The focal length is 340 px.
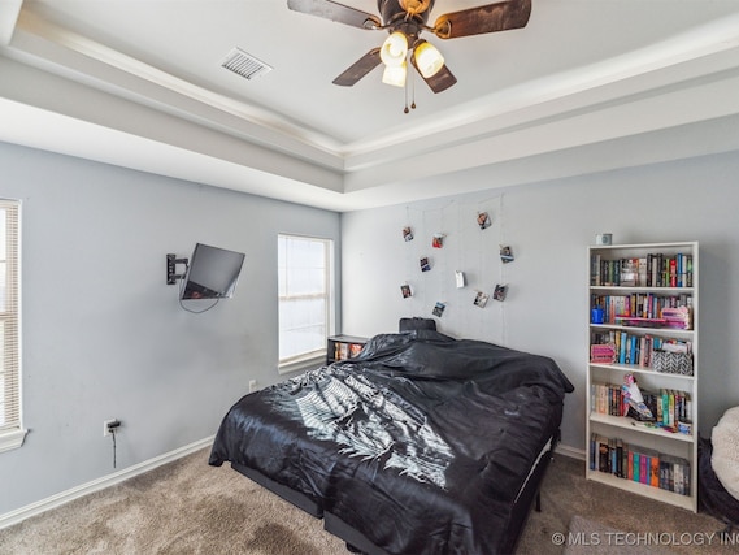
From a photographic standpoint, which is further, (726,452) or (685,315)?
(685,315)

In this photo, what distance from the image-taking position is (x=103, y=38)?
1762 mm

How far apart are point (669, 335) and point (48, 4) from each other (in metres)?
4.09

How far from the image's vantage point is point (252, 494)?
2346 mm

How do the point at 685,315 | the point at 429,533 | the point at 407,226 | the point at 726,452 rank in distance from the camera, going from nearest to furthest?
the point at 429,533
the point at 726,452
the point at 685,315
the point at 407,226

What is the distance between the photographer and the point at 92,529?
81.3 inches

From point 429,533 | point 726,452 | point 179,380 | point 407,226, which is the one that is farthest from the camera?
point 407,226

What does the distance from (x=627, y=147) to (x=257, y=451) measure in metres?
3.03

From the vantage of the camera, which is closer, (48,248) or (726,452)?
(726,452)

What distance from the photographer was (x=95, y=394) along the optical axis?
247 centimetres

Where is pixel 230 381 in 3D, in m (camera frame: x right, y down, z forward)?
(-1.33, 0.99, 3.29)

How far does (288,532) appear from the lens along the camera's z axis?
6.56ft

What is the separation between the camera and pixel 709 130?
198 cm

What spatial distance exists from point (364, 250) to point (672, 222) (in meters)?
2.87

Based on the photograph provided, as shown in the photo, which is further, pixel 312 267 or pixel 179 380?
pixel 312 267

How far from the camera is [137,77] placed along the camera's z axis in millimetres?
1975

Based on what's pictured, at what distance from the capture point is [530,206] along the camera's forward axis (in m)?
3.04

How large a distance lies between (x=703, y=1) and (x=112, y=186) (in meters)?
3.60

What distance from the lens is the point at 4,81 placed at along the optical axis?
1.66m

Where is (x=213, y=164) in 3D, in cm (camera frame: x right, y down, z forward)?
(-115, -84, 255)

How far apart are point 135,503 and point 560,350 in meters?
3.36

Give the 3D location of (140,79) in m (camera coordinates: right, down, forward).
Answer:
(-1.31, -1.14, 1.98)

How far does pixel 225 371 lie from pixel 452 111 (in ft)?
9.77
